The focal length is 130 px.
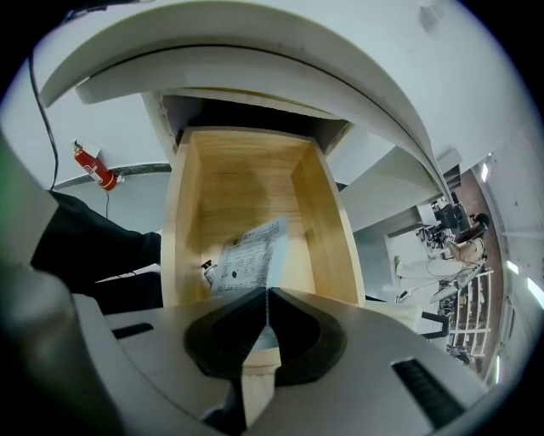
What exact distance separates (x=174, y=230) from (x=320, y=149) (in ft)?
0.843

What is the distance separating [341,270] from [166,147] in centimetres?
31.0

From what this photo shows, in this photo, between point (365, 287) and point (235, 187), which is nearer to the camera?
point (235, 187)

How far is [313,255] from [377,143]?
38.63 inches

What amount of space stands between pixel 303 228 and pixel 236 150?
0.622 feet

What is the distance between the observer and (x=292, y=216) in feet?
0.834

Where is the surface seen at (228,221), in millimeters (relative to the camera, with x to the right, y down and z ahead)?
(-72, -3, 218)

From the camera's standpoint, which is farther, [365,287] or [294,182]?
[365,287]

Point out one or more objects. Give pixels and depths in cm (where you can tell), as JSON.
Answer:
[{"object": "small dark-capped bottle", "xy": [207, 273], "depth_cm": 18.0}, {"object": "open wooden drawer", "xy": [246, 179], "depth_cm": 25.2}, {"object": "red fire extinguisher", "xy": [94, 169]}, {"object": "printed flat packet", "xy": [246, 256]}]

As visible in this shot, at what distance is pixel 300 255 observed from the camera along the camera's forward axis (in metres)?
0.234

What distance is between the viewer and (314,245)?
220 mm

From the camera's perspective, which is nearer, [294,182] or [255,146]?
[255,146]

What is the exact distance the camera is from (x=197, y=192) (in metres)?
0.195

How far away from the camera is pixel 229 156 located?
0.207m

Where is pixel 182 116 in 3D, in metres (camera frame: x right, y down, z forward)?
(-0.132, -0.163, 0.139)

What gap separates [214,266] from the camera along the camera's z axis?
0.610ft

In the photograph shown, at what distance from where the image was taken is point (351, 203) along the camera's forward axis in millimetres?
643

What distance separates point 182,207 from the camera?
0.128 metres
